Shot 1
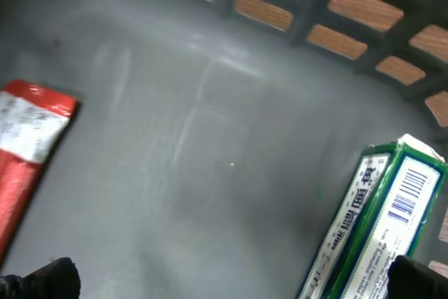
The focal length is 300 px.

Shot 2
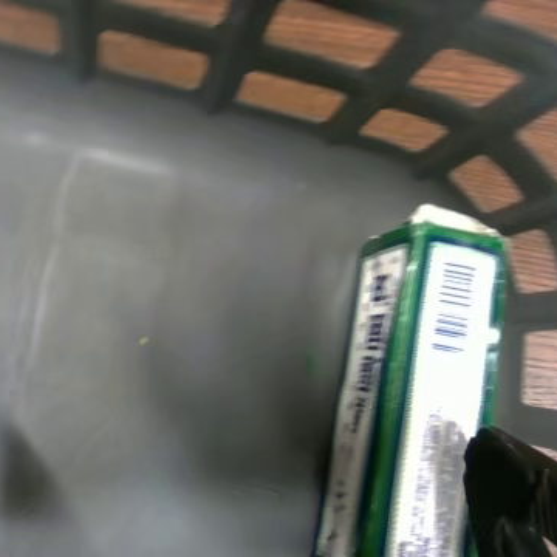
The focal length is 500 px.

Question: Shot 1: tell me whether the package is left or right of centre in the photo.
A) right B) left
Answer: B) left

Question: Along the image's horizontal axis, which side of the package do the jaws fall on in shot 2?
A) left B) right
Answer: A) left

